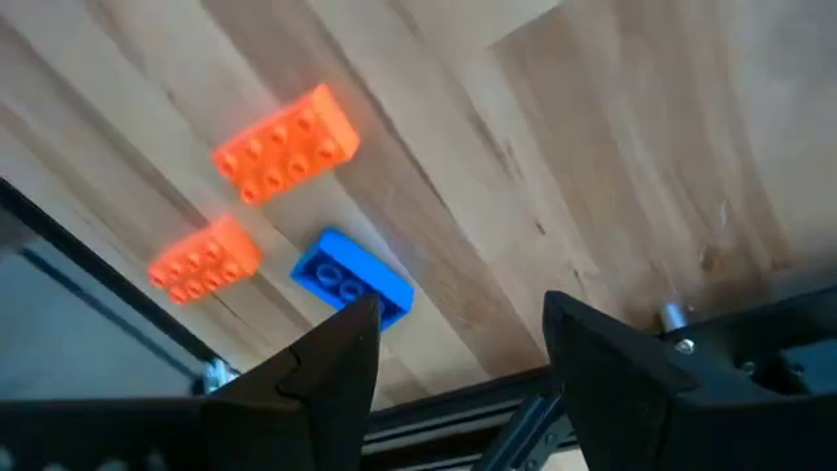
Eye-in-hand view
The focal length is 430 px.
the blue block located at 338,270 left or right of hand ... left
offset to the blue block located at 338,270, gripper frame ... 0.060 m to the left, 0.044 m down, 0.118 m forward
